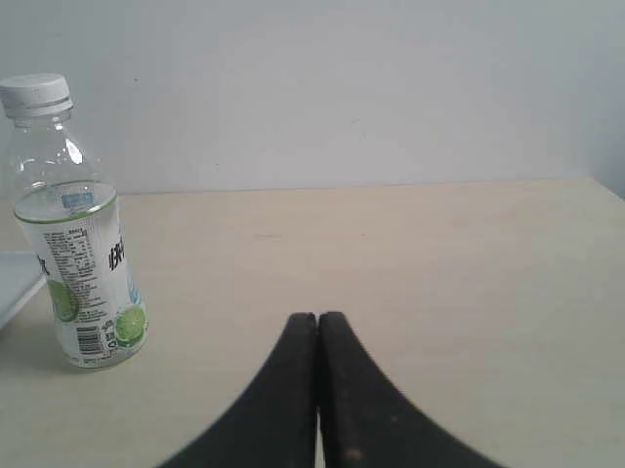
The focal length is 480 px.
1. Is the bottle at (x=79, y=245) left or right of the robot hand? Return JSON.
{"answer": "left"}
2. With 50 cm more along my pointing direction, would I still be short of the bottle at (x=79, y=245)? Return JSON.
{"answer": false}
